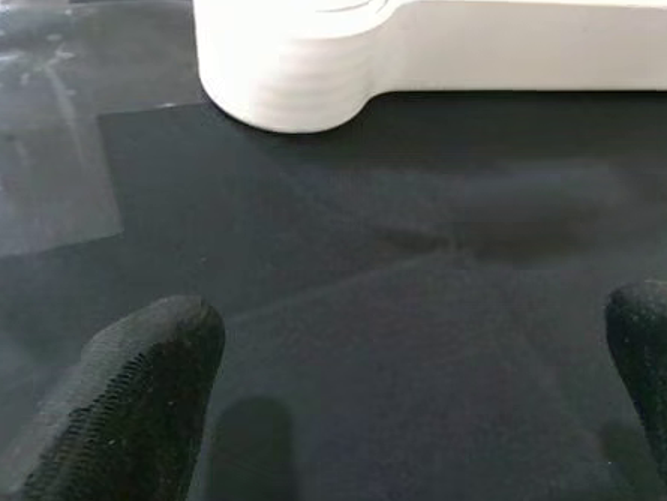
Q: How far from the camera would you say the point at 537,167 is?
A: around 7.6 inches
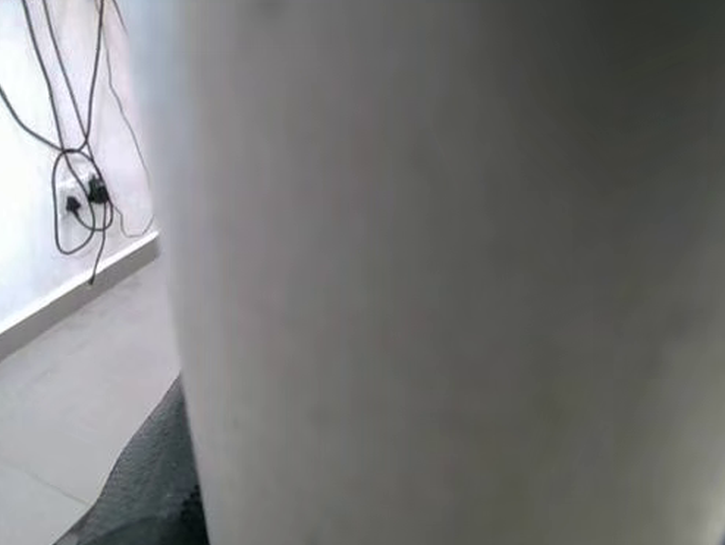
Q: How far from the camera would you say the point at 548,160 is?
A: around 1.6 inches
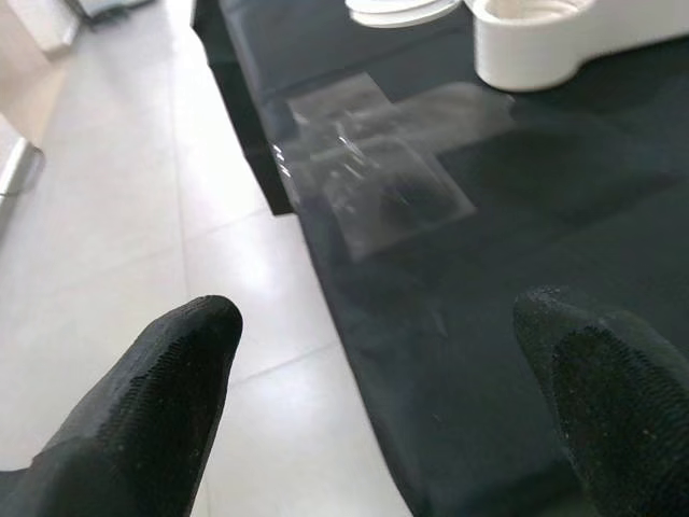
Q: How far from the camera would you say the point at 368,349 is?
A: around 5.9 inches
